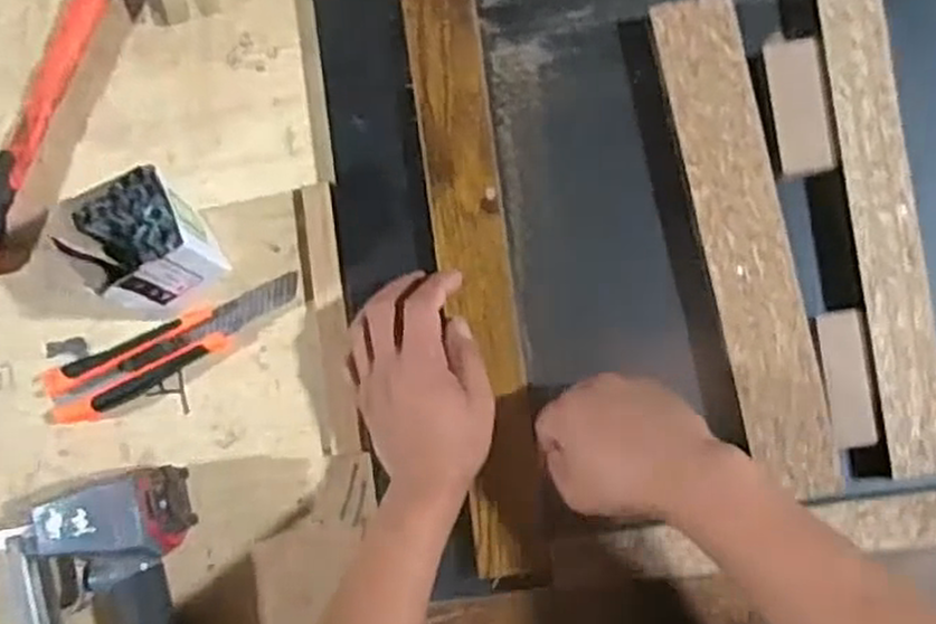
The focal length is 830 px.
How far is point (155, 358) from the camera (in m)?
0.541
